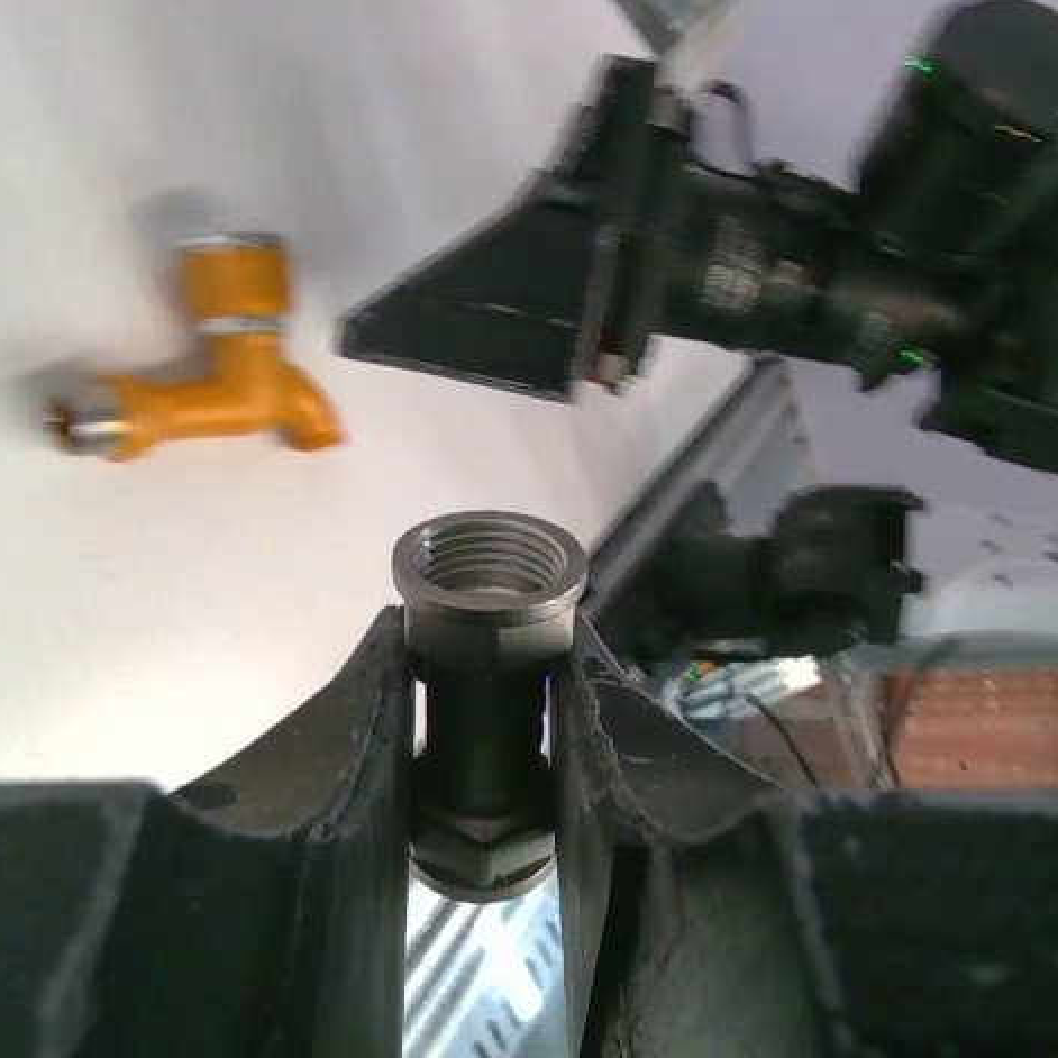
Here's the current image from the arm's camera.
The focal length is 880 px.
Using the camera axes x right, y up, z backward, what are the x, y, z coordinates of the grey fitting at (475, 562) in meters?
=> [-0.003, -0.006, -0.125]
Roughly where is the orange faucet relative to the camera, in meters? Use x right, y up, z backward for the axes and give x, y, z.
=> [-0.084, 0.045, -0.300]
